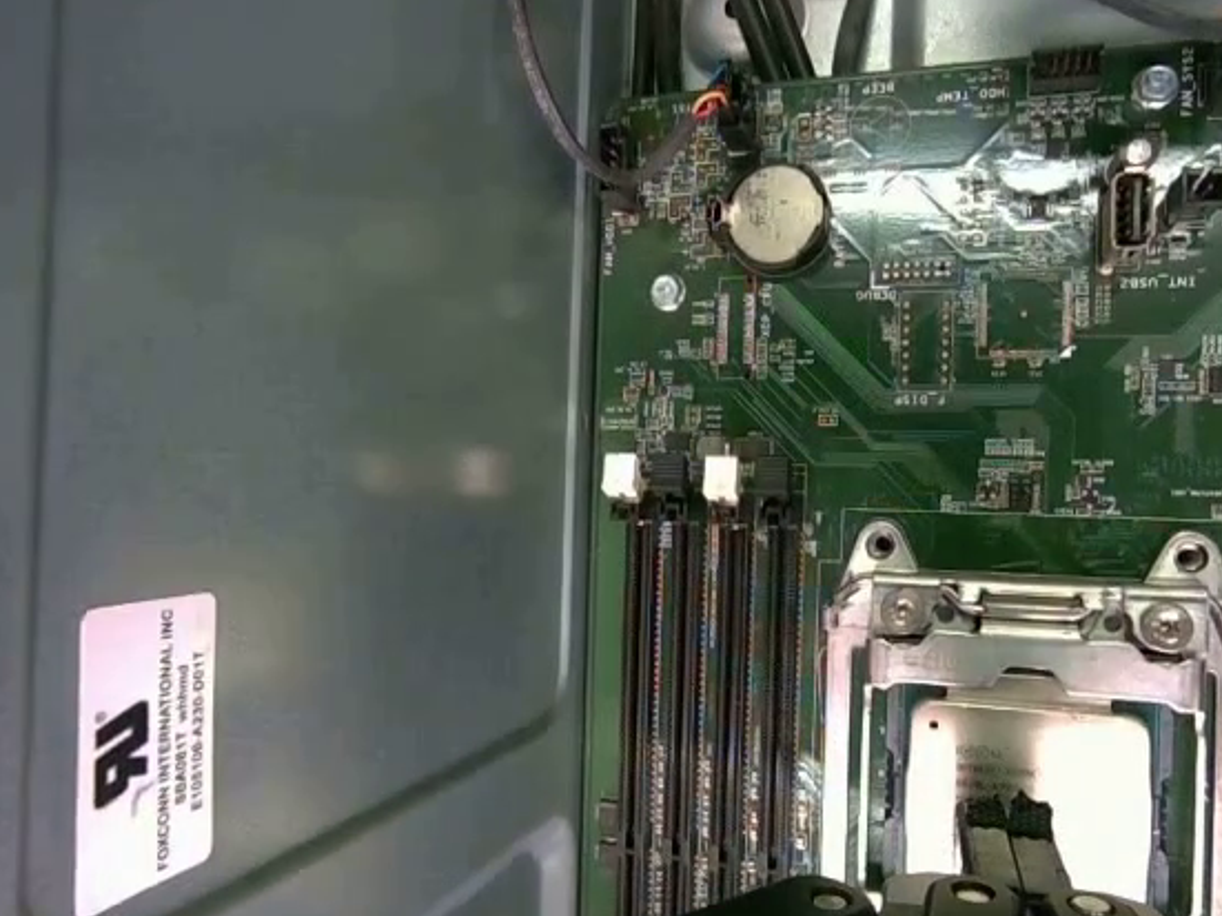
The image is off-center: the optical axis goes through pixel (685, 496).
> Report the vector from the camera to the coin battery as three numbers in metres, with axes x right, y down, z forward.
(0.017, -0.054, 0.172)
